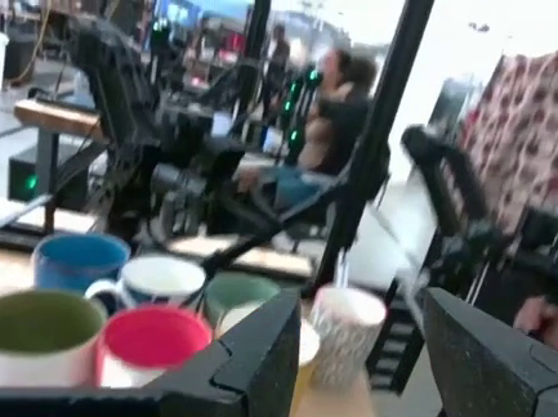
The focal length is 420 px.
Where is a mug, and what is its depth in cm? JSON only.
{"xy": [153, 336], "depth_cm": 37.0}
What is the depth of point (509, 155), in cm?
276.2
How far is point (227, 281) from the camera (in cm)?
46.4
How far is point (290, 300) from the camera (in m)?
0.096
